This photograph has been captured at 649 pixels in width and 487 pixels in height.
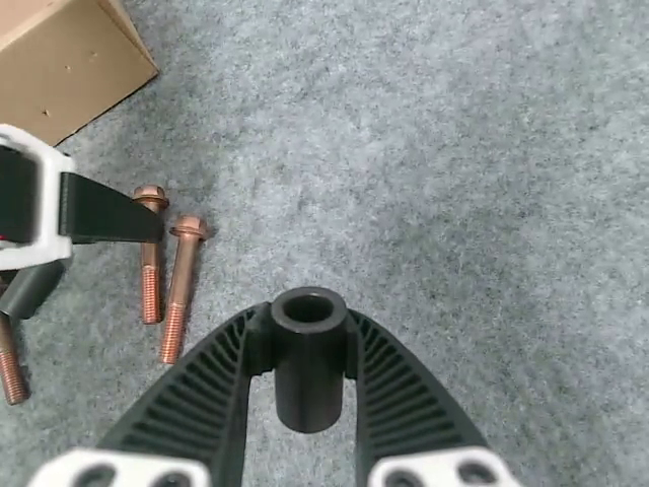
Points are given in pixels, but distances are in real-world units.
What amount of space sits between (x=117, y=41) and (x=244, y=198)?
116mm

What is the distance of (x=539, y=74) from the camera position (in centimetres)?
23.8

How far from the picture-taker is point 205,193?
0.26 metres

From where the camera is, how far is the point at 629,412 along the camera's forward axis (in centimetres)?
18.4

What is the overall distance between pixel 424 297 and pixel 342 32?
16.7 centimetres

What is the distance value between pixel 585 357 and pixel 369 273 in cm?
10.0

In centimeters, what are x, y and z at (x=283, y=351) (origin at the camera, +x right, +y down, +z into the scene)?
(-1.3, 2.7, 11.5)

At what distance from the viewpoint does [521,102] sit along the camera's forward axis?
0.23 meters

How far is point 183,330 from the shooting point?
0.771ft

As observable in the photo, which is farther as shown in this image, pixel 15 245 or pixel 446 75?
pixel 446 75

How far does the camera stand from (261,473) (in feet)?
0.68

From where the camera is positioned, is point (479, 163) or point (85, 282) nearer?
point (479, 163)

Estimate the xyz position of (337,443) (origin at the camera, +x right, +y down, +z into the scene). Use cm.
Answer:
(0.1, 8.9, 20.4)

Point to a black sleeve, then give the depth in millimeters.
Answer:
[307, 375], 118 millimeters

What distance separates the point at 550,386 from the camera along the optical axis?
7.60 inches

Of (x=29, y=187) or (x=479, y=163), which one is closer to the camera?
(x=29, y=187)

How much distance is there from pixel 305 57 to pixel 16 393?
0.24 meters

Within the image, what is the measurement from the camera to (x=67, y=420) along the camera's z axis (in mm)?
235
